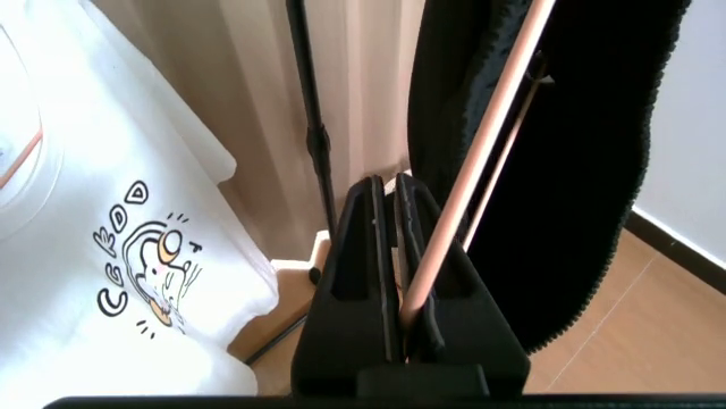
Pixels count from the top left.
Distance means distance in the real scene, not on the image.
Q: Let me check the distance from point (346, 92) to point (271, 113). Reply in plain English.
A: The distance is about 8.3 inches.
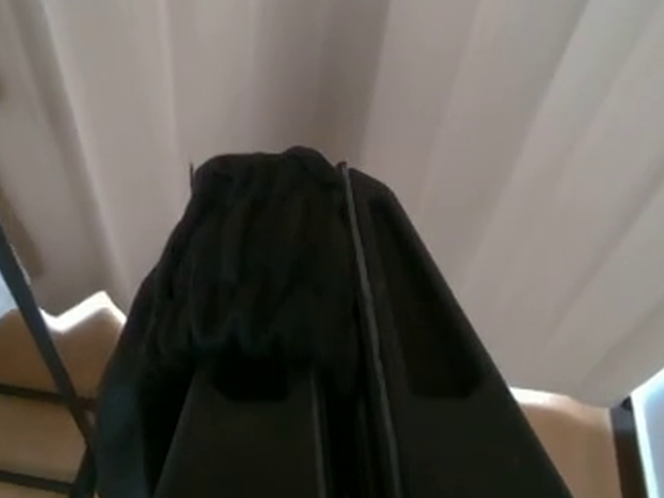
Q: Let me check the distance from point (519, 312) to point (314, 54). Reply in plain English.
A: The distance is about 24.6 inches.
